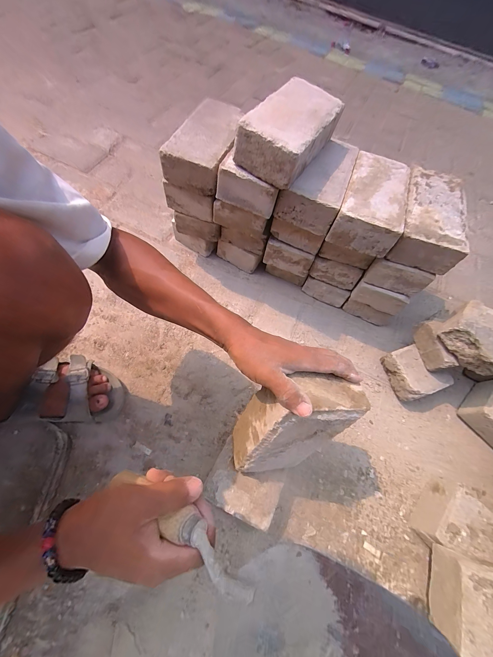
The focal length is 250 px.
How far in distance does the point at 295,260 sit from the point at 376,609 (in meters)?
0.50

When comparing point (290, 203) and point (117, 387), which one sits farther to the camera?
point (117, 387)

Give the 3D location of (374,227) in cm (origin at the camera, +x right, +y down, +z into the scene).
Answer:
(20.5, -16.3, 40.0)

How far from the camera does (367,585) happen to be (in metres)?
0.16

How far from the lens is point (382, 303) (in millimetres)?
533

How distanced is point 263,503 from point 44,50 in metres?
1.57

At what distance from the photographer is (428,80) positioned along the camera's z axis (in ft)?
3.58

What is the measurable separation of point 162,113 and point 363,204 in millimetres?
862

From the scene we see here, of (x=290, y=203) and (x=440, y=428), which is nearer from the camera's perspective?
(x=290, y=203)

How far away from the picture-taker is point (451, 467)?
497 mm

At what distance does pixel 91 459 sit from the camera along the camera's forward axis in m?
0.43

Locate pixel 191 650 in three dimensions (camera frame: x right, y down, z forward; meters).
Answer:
(-0.076, 0.449, 0.348)

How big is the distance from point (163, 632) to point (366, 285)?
0.66 metres

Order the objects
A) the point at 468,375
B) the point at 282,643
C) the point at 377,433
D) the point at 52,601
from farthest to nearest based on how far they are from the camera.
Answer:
the point at 468,375, the point at 377,433, the point at 52,601, the point at 282,643

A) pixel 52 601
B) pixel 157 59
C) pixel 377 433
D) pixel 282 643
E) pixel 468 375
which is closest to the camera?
pixel 282 643

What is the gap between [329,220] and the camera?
0.42 m

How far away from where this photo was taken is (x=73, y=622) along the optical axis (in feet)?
1.13

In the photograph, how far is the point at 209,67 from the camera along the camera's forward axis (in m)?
1.08

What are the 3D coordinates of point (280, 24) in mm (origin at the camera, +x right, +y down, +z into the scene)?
(173, -1526, 1254)

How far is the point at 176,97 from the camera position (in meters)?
0.92

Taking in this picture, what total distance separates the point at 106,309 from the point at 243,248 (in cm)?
34.0

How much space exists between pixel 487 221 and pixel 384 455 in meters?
0.83

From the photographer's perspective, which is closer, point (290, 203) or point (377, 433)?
point (290, 203)
